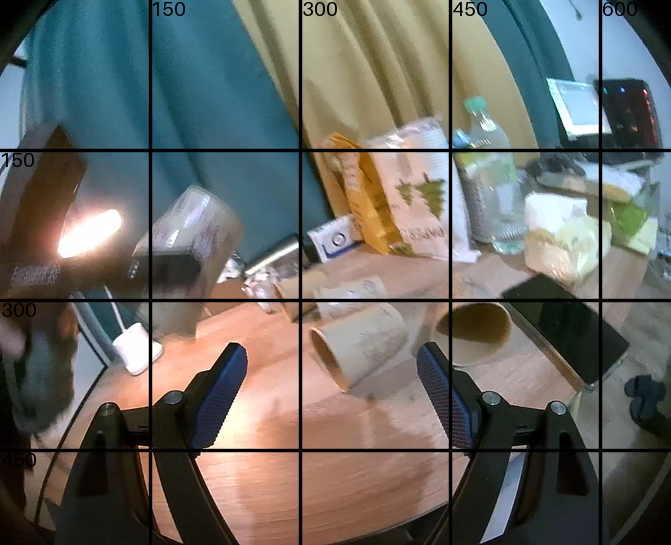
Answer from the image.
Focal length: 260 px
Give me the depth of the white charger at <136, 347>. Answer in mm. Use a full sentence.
In this image, the depth of the white charger at <136, 347> is roughly 435 mm.
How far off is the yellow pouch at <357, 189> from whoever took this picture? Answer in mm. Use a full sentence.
From the viewpoint of this photo, the yellow pouch at <357, 189> is 494 mm away.
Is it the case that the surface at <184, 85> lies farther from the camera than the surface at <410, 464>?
Yes
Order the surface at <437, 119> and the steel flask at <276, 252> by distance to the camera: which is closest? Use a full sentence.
The nearer to the camera, of the surface at <437, 119> and the steel flask at <276, 252>, is the surface at <437, 119>.
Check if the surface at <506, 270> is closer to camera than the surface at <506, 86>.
Yes
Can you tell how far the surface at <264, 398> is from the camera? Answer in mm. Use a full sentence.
From where the picture was taken, the surface at <264, 398> is about 273 mm away.
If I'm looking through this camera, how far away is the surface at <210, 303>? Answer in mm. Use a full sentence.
The camera depth at the surface at <210, 303> is 552 mm.
